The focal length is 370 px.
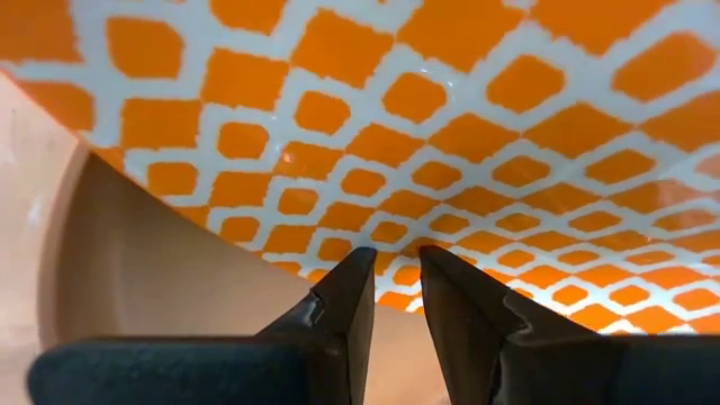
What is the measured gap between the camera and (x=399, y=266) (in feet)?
0.375

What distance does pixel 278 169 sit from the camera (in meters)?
0.088

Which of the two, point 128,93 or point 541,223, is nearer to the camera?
point 128,93

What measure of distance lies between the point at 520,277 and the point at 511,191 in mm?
36

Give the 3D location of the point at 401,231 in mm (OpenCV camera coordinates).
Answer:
(12, 8, 106)

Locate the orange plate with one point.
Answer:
(451, 134)

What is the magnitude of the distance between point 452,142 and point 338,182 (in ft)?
0.097

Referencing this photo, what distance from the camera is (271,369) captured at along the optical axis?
3.5cm

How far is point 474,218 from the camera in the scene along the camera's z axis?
103mm

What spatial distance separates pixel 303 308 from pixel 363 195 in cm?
3.8

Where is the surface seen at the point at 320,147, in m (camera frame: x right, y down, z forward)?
(-0.009, -0.013, 0.086)

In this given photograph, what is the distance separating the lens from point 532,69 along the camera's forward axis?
7.5 cm

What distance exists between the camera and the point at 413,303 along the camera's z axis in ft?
0.413

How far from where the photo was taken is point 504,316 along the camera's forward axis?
6.4cm

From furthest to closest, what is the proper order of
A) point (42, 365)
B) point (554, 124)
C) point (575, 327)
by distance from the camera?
point (554, 124) → point (575, 327) → point (42, 365)

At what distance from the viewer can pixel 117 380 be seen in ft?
0.117

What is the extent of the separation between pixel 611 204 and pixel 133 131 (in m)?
0.118
